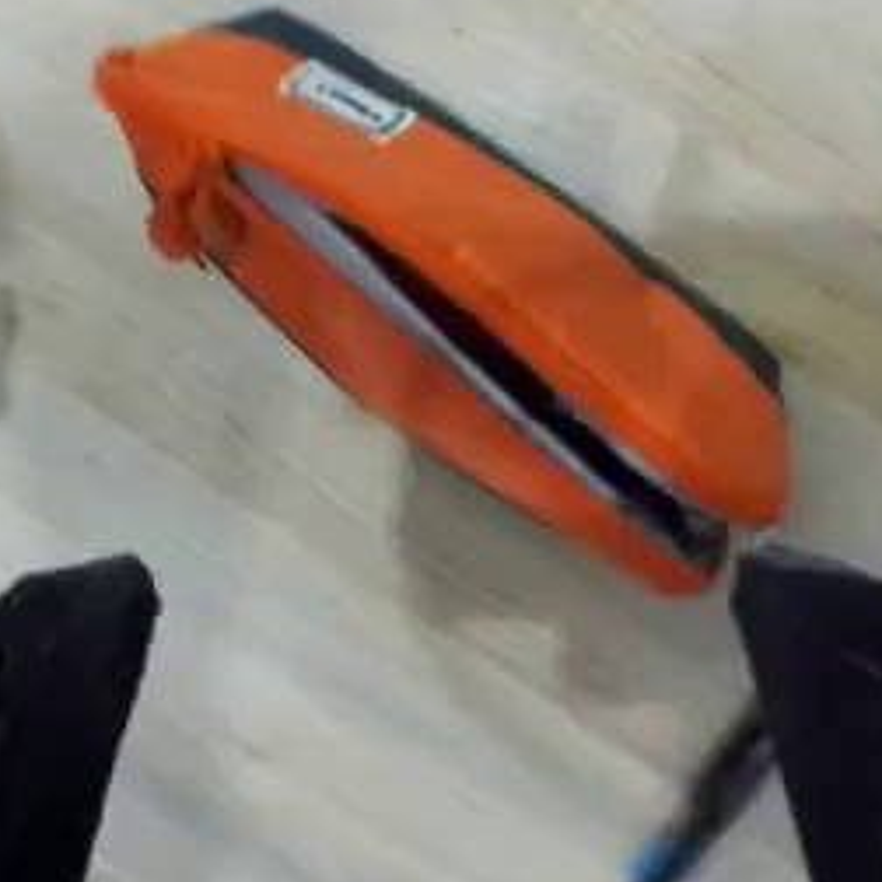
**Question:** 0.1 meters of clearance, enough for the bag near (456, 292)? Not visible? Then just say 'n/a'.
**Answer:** yes

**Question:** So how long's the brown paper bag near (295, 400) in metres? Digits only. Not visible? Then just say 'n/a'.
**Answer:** n/a

